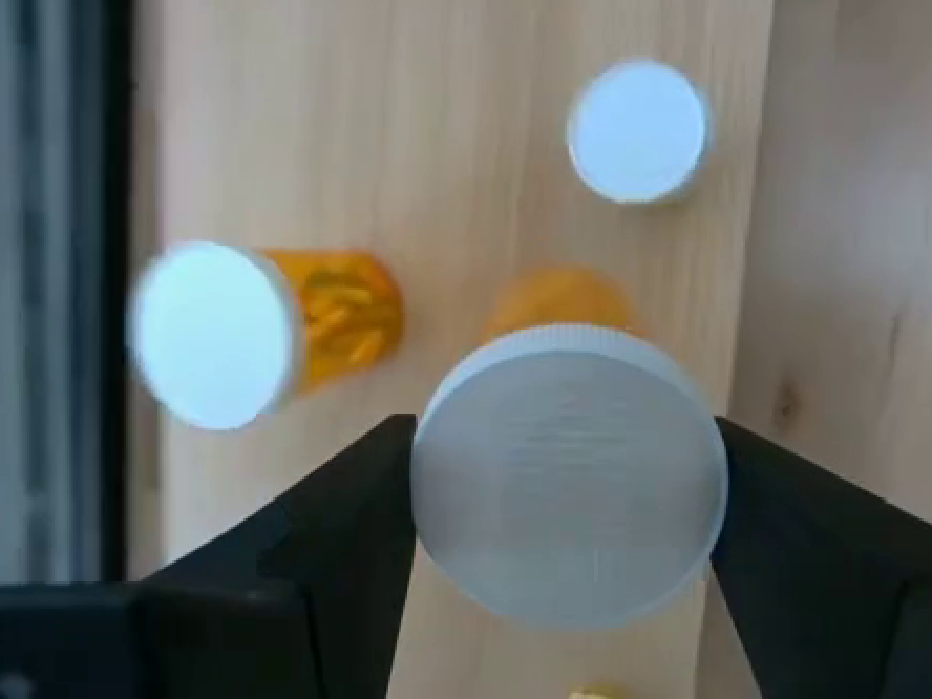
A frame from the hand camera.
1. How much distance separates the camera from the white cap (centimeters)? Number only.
12.8
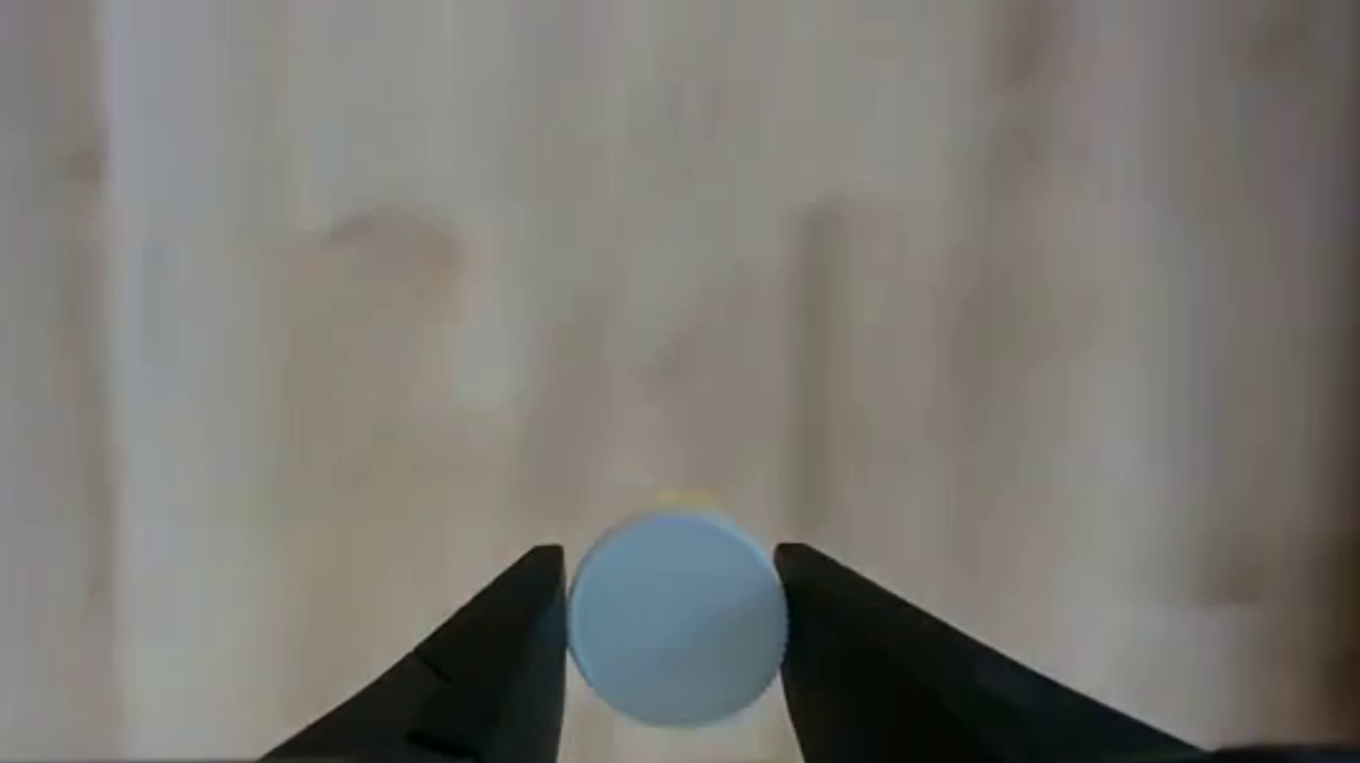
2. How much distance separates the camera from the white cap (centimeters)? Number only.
9.7
